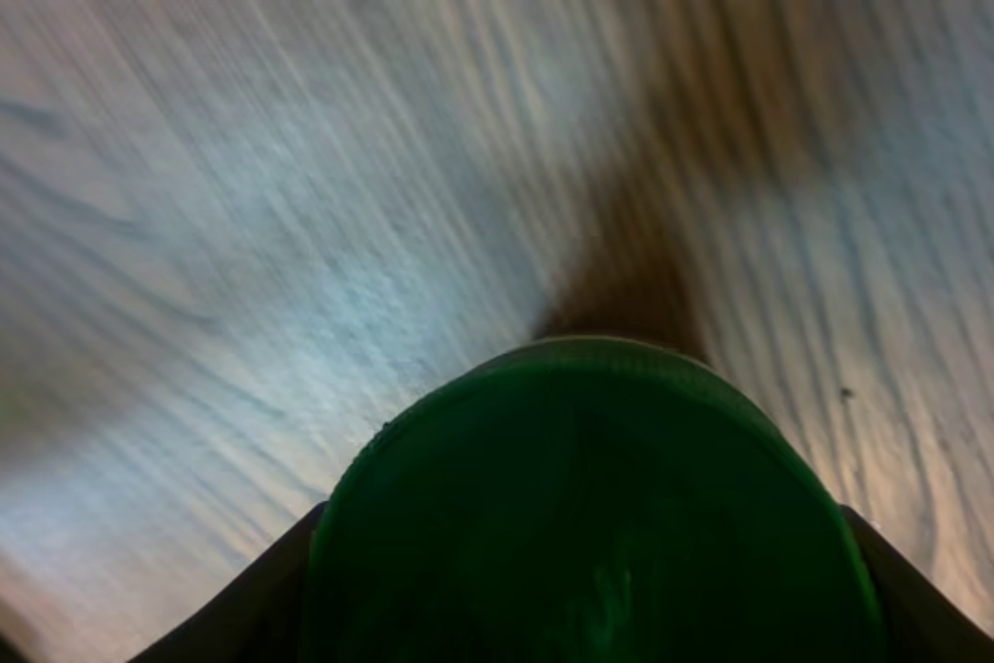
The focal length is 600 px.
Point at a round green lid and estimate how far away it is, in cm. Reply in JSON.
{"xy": [584, 514], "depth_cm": 6.8}
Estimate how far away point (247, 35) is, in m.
0.132
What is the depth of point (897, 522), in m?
0.161
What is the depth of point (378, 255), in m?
0.151
